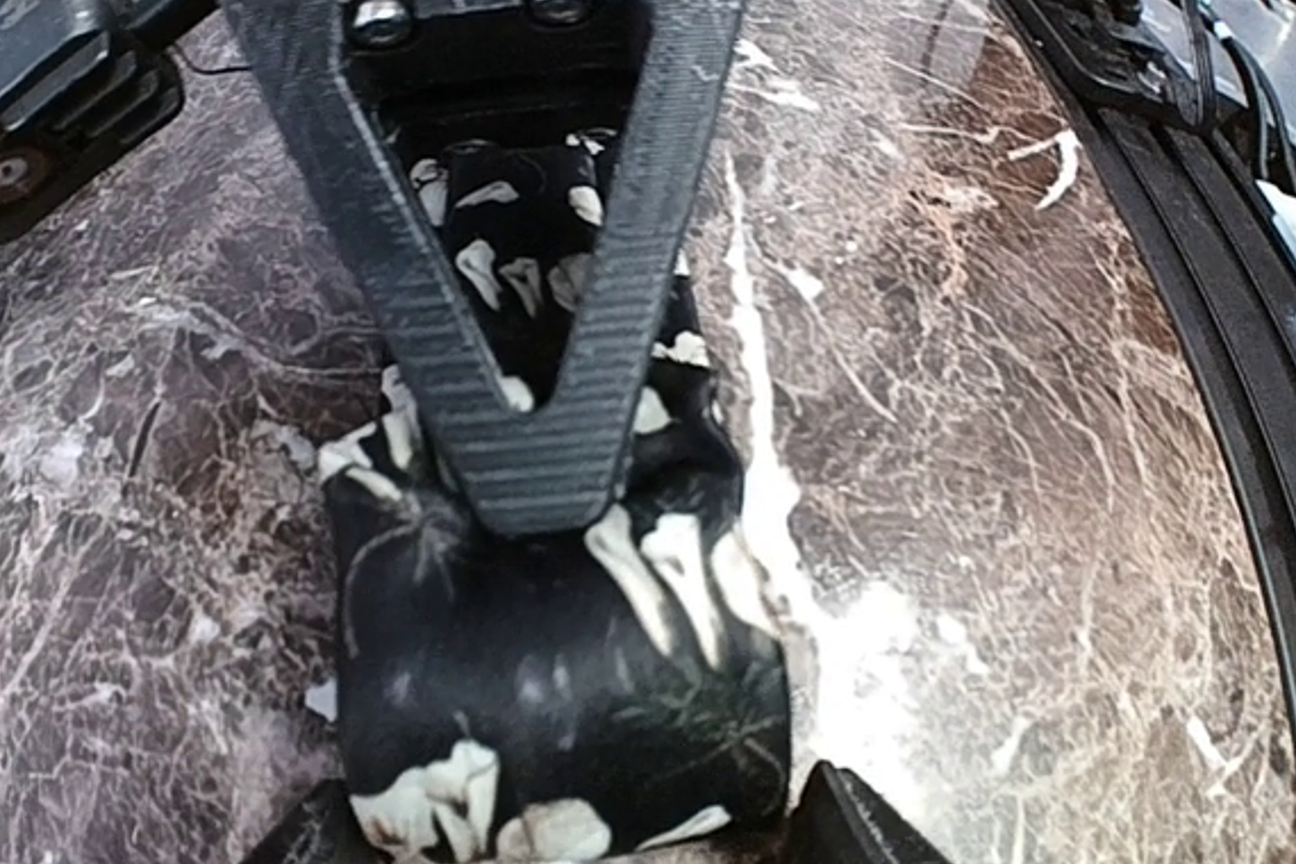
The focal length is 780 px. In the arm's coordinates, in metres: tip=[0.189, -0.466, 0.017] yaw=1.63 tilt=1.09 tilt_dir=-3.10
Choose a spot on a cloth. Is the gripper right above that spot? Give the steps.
Cloth: at (567, 694)
Spot straight below the gripper: (587, 816)
Error right in the image ~ -0.002 m
Error up in the image ~ 0.010 m
Image right, in the arm's axes = (cos(yaw), sin(yaw)) = (cos(1.63), sin(1.63)) = (-0.059, 0.998)
Image up, in the arm's axes = (-sin(yaw), cos(yaw)) = (-0.998, -0.059)
Move = error right * image right + error up * image up = -0.002 * (-0.059, 0.998) + 0.010 * (-0.998, -0.059) = (-0.010, -0.003) m
New position = tip + move = (0.189, -0.466) + (-0.010, -0.003) = (0.179, -0.469) m
Length of the move = sqrt((-0.010)**2 + (-0.003)**2) = 0.010 m
Lined up (within 0.02 m)? 0.010 < 0.02, so yes
